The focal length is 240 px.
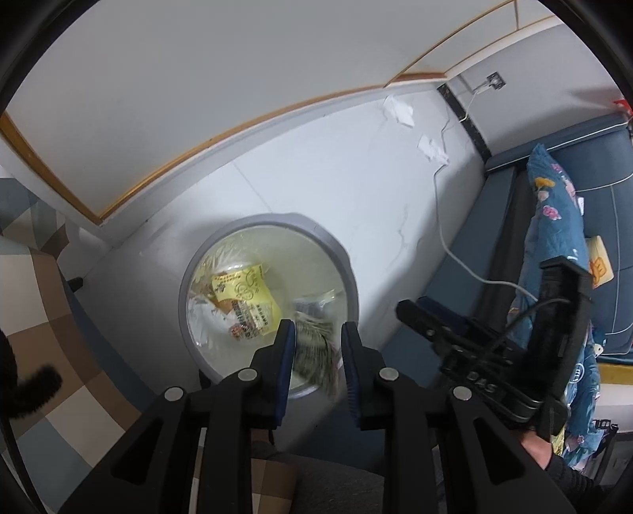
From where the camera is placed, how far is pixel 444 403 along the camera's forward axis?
0.06 m

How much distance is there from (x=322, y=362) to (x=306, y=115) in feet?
1.83

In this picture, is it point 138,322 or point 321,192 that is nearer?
point 138,322

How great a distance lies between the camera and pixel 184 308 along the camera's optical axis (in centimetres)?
21.2

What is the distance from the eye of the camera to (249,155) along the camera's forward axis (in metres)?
0.48

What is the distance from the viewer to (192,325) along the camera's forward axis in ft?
0.73

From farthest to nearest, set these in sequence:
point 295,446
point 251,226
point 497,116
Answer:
point 497,116 → point 295,446 → point 251,226

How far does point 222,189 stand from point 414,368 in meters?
0.53

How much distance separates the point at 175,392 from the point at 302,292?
0.32 m

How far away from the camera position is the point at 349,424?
0.42m

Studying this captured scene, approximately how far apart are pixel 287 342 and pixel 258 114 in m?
0.40

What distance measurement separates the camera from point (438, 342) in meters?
0.14

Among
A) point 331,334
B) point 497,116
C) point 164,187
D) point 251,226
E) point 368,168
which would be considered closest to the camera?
point 331,334

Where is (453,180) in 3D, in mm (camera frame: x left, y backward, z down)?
(-557, -819, -359)

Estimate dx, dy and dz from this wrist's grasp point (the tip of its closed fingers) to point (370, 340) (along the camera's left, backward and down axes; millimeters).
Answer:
(-131, -426, 134)

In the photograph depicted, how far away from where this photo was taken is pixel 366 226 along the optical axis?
0.59m

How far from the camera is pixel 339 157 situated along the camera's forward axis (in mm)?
584

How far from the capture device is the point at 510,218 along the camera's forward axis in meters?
0.56

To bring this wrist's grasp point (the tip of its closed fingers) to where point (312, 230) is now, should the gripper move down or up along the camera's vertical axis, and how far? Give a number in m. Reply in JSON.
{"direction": "up", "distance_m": 0.082}

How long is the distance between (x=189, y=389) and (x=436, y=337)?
1.476 feet

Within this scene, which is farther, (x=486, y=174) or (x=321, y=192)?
(x=486, y=174)

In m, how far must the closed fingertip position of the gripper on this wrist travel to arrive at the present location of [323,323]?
0.007

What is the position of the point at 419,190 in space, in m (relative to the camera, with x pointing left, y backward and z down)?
(-0.335, -0.705, -0.255)

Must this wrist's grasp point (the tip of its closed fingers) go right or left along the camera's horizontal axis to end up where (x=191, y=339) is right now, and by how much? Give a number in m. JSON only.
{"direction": "left", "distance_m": 0.120}

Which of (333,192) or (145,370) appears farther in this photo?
(333,192)

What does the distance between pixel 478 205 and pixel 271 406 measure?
1009 millimetres

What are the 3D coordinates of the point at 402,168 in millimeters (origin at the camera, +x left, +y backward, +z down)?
(-275, -685, -318)
